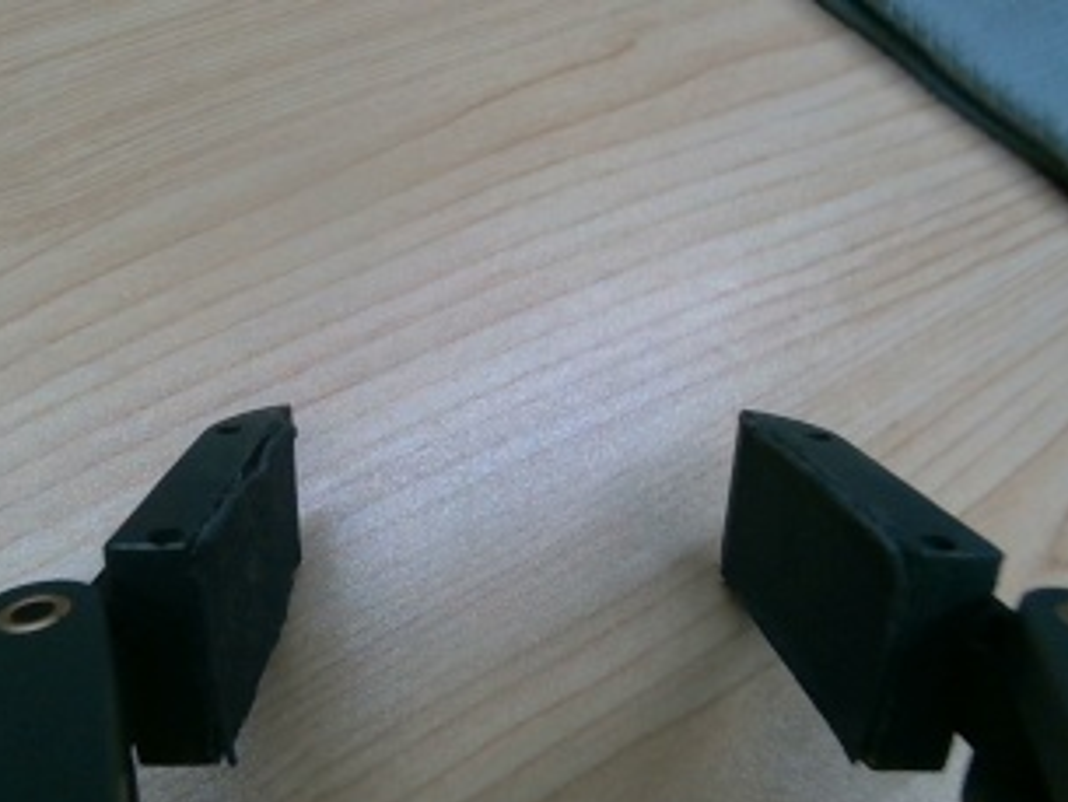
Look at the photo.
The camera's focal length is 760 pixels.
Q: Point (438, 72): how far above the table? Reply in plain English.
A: Relative to the table, the height of point (438, 72) is 0.0 cm.
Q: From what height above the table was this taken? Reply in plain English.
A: The camera is 10.2 cm above the table.
